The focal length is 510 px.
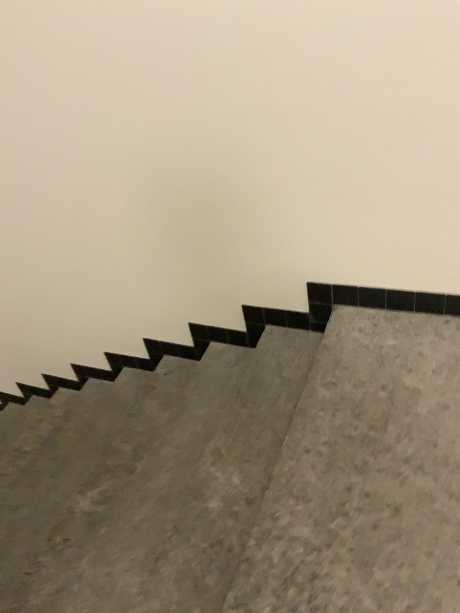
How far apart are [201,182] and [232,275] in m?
0.43

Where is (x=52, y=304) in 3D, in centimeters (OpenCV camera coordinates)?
(-94, 2, 273)

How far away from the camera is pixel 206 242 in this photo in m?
2.06

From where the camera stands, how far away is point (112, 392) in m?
2.79

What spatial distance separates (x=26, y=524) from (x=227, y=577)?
1.18m

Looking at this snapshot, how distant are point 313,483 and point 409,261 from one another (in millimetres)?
830

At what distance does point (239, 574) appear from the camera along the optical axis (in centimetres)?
134

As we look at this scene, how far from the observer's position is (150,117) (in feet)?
5.82

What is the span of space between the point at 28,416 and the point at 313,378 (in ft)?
7.26

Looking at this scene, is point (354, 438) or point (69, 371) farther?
point (69, 371)

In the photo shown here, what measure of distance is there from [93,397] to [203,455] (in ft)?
4.22

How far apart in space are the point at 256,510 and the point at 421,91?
49.2 inches

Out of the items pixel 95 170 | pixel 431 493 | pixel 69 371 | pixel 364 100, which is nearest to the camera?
pixel 431 493

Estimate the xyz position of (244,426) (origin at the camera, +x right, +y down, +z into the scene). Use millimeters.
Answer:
(55, 447, 1812)

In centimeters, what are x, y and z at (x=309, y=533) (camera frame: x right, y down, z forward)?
(20, 60, 130)

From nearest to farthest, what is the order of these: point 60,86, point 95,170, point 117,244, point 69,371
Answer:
point 60,86
point 95,170
point 117,244
point 69,371

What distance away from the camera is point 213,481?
1.65 metres

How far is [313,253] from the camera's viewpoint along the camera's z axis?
74.6 inches

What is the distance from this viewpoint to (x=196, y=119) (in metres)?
1.72

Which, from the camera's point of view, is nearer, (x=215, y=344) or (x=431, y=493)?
(x=431, y=493)

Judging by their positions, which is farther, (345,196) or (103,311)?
(103,311)

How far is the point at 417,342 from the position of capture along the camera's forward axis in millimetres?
1745

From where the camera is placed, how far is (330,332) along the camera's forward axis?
186 centimetres
